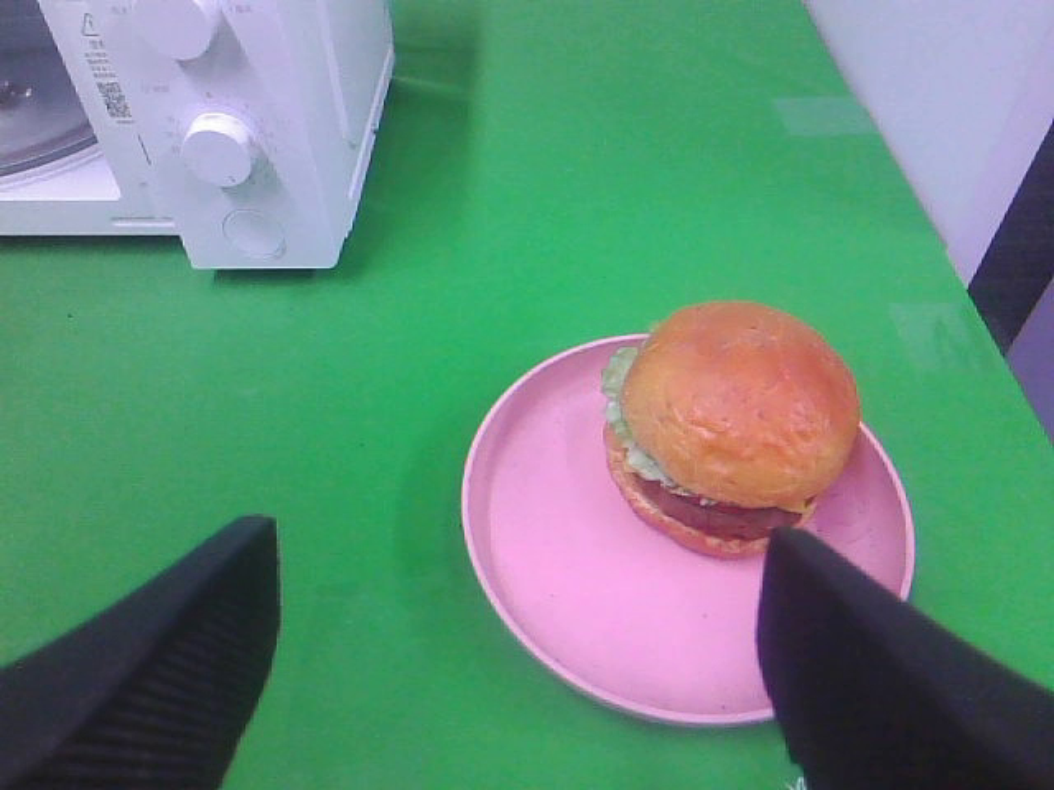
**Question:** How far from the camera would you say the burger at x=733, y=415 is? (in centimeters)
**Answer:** 33.2 cm

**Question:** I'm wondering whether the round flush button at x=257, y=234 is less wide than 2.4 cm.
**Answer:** nope

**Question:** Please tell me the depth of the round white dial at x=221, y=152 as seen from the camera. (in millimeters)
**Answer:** 440 mm

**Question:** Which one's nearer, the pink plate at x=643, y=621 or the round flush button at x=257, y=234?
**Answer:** the pink plate

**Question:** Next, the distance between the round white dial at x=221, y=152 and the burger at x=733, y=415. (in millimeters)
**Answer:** 299 mm

